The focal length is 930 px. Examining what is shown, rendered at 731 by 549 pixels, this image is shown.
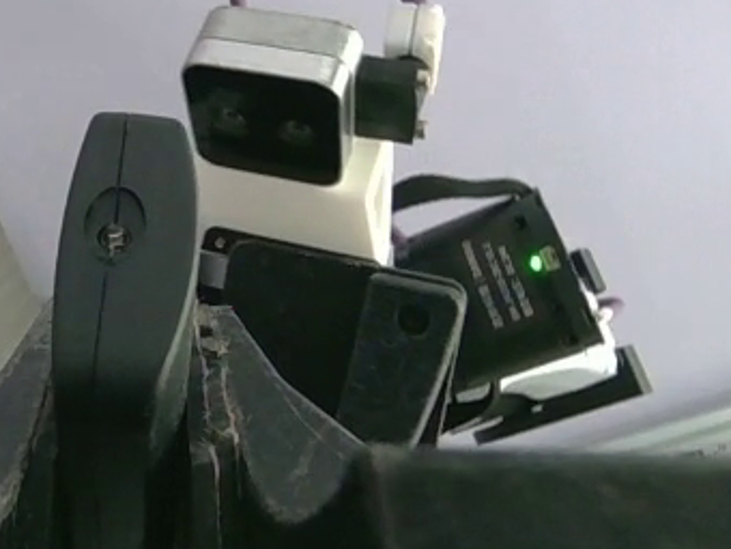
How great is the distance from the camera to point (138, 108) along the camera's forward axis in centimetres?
78.8

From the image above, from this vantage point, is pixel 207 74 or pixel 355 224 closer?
pixel 207 74

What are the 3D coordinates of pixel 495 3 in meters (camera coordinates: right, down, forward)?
(0.104, -0.225, 0.793)

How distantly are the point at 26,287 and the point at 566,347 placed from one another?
0.591 meters

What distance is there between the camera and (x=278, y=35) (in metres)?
0.230

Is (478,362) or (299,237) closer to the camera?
(299,237)

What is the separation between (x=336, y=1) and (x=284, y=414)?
0.724 metres

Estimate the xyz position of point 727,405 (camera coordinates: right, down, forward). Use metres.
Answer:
(0.302, 0.110, 0.895)

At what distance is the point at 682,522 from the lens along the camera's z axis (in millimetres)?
38

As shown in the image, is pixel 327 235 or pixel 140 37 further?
pixel 140 37

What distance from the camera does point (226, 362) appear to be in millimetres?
113

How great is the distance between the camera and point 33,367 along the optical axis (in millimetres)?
105

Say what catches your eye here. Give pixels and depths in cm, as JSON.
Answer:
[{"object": "remote", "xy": [125, 246], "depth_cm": 8.9}]

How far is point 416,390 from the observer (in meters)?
0.228

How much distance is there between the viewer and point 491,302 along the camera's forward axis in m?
0.312

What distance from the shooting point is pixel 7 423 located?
89 millimetres

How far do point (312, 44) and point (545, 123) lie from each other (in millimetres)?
622
